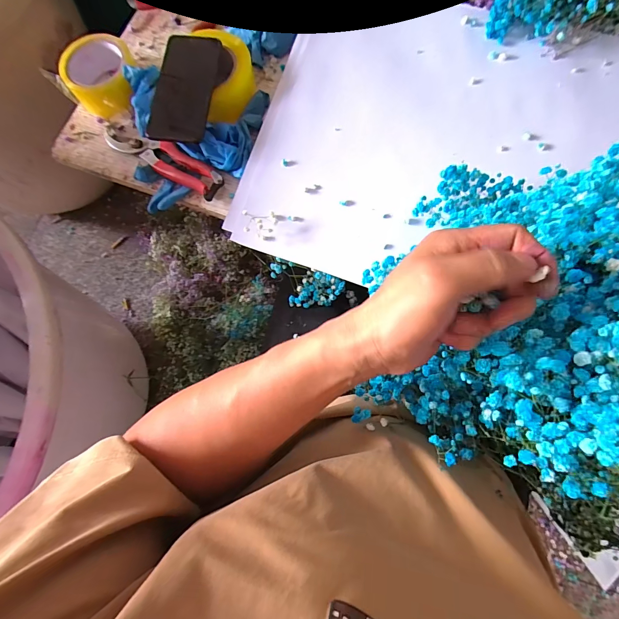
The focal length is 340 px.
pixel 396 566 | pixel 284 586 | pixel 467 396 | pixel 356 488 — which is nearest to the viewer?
pixel 284 586

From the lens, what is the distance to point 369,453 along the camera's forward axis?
0.897 ft

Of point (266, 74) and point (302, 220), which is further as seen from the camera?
point (266, 74)

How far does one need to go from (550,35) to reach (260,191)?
0.471m

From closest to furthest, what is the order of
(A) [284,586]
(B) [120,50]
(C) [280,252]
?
(A) [284,586] < (C) [280,252] < (B) [120,50]

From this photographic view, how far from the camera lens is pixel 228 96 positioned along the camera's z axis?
19.08 inches

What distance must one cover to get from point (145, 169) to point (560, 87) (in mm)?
604

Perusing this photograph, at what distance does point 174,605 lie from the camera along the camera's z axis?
0.149 m

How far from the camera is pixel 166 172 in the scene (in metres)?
0.475

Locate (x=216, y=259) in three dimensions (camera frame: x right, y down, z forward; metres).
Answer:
(-0.272, -0.146, 1.006)

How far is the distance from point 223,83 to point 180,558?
1.769 ft

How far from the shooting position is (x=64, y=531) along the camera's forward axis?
0.183 metres

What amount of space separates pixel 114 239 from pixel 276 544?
49.03 inches

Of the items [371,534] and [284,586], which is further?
[371,534]

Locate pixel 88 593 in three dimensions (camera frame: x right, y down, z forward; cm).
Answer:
(-10.5, 13.4, 16.2)

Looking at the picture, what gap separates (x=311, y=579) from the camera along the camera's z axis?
0.545ft

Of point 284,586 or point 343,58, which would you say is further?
point 343,58

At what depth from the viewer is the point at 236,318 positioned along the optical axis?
983 millimetres

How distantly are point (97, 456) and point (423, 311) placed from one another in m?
0.243

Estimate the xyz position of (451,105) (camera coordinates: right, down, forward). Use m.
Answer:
(0.203, -0.291, 0.488)

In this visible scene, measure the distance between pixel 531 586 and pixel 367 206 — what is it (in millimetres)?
399

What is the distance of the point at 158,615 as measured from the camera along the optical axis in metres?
0.144

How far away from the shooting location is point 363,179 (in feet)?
1.531
